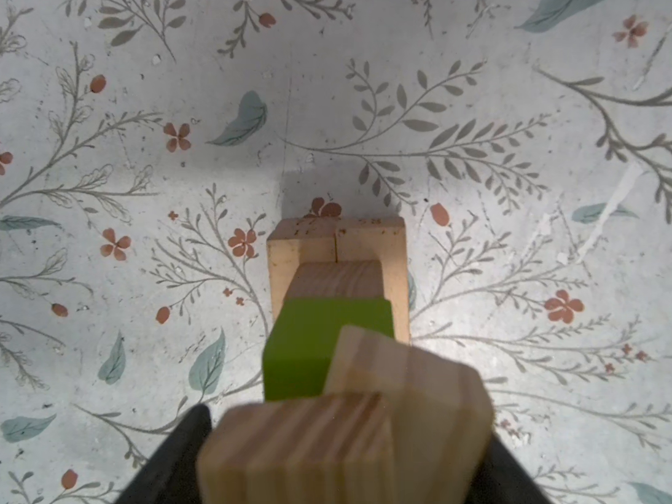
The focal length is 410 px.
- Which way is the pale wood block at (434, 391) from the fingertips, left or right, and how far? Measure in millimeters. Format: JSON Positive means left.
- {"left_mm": -18}
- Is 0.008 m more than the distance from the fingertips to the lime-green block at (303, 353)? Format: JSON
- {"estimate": false}
